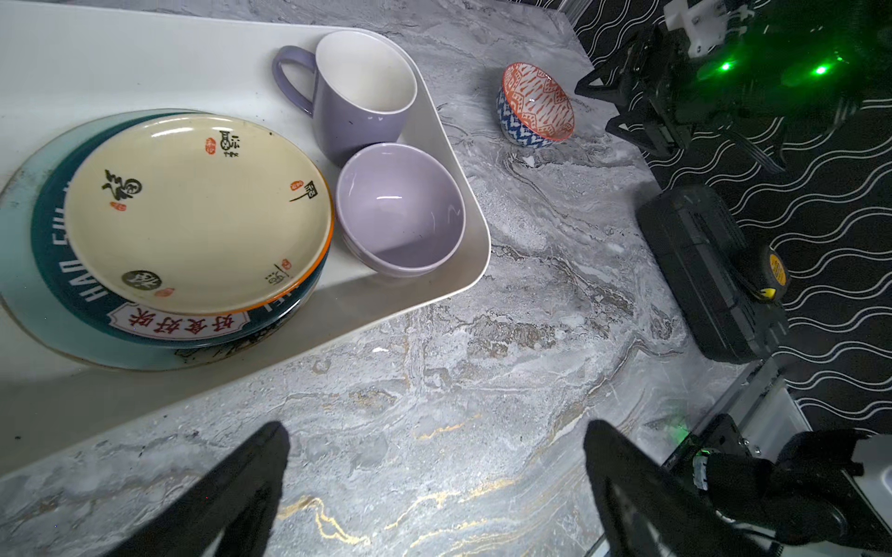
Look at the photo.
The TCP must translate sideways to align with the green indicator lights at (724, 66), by 265mm right.
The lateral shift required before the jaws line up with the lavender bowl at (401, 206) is 35mm left.
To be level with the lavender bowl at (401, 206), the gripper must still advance 241mm.
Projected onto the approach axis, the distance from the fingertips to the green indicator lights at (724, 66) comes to 265mm.
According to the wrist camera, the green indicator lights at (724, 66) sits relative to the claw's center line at 109mm up.
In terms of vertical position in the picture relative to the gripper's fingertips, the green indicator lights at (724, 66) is further up.
